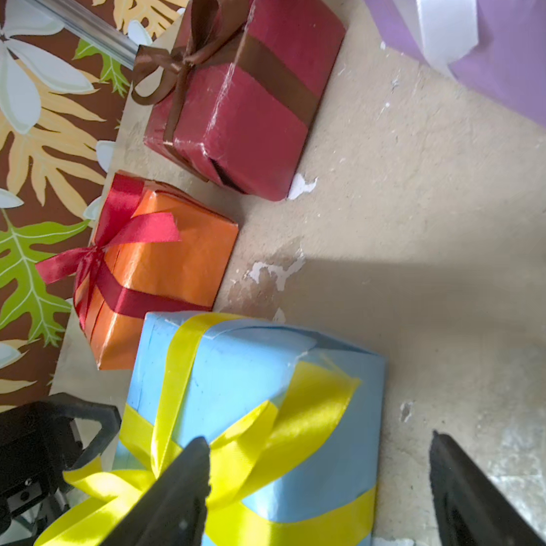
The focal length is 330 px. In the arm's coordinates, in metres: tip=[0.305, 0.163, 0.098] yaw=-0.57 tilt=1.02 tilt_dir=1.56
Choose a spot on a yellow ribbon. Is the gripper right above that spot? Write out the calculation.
Yellow ribbon: at (275, 437)
Spot straight below the gripper: (441, 430)
Offset right in the picture ≈ -0.030 m
Offset up in the picture ≈ 0.001 m
Picture right, in the arm's axes = (cos(yaw), sin(yaw)) = (cos(-0.57), sin(-0.57)) = (0.842, -0.540)
Picture up, in the arm's axes = (-sin(yaw), cos(yaw)) = (0.540, 0.842)
Move = offset right · picture right + offset up · picture up = -0.030 · (0.842, -0.540) + 0.001 · (0.540, 0.842) = (-0.025, 0.017) m
Goal = tip + move = (0.305, 0.163) + (-0.025, 0.017) = (0.280, 0.180) m
Length of the move = √((-0.025)² + 0.017²) = 0.030 m
Lined up (within 0.02 m)? 0.030 ≥ 0.02, so no
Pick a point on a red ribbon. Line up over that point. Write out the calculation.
Red ribbon: at (120, 229)
Spot straight below the gripper: (441, 430)
Offset right in the picture ≈ -0.209 m
Offset up in the picture ≈ 0.128 m
Picture right, in the arm's axes = (cos(yaw), sin(yaw)) = (cos(-0.57), sin(-0.57)) = (0.842, -0.540)
Picture up, in the arm's axes = (-sin(yaw), cos(yaw)) = (0.540, 0.842)
Move = offset right · picture right + offset up · picture up = -0.209 · (0.842, -0.540) + 0.128 · (0.540, 0.842) = (-0.107, 0.221) m
Goal = tip + move = (0.305, 0.163) + (-0.107, 0.221) = (0.198, 0.384) m
Length of the move = √((-0.107)² + 0.221²) = 0.246 m
Lined up before moving (within 0.02 m)? 0.246 ≥ 0.02, so no
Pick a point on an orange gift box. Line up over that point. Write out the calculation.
Orange gift box: at (153, 264)
Spot straight below the gripper: (441, 430)
Offset right in the picture ≈ -0.184 m
Offset up in the picture ≈ 0.100 m
Picture right, in the arm's axes = (cos(yaw), sin(yaw)) = (cos(-0.57), sin(-0.57)) = (0.842, -0.540)
Picture up, in the arm's axes = (-sin(yaw), cos(yaw)) = (0.540, 0.842)
Move = offset right · picture right + offset up · picture up = -0.184 · (0.842, -0.540) + 0.100 · (0.540, 0.842) = (-0.101, 0.184) m
Goal = tip + move = (0.305, 0.163) + (-0.101, 0.184) = (0.204, 0.347) m
Length of the move = √((-0.101)² + 0.184²) = 0.210 m
Lined up before moving (within 0.02 m)? 0.210 ≥ 0.02, so no
